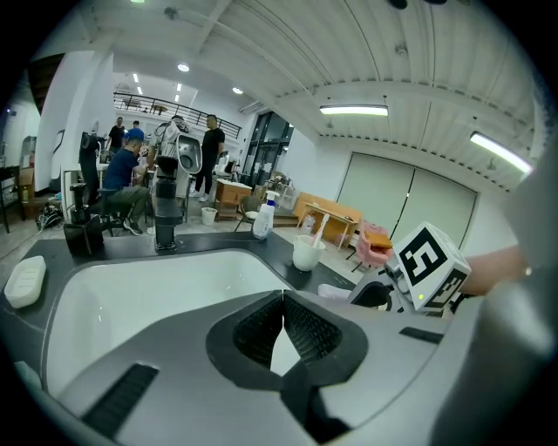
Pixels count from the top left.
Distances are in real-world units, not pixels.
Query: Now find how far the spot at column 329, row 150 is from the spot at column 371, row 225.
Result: 255.6 centimetres
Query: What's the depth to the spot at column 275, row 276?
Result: 31.0 centimetres
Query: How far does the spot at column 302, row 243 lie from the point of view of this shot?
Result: 32.7 centimetres
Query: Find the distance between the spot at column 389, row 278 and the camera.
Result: 16.5 centimetres
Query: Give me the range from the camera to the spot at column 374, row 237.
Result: 203.7 centimetres
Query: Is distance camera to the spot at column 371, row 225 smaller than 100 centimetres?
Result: no
